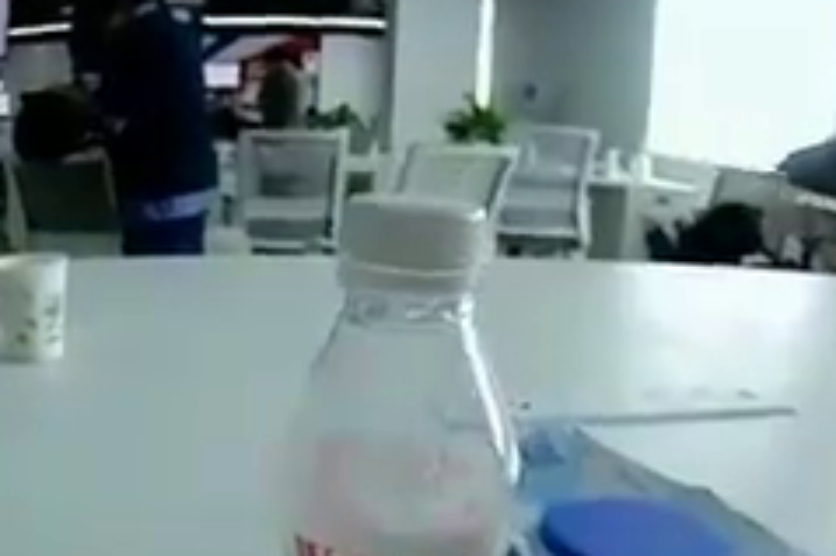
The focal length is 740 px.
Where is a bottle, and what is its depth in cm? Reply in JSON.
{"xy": [404, 452], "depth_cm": 15.4}
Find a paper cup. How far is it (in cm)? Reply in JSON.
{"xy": [22, 284], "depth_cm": 55.3}
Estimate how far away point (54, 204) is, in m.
2.134
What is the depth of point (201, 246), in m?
2.227
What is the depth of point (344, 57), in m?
5.246
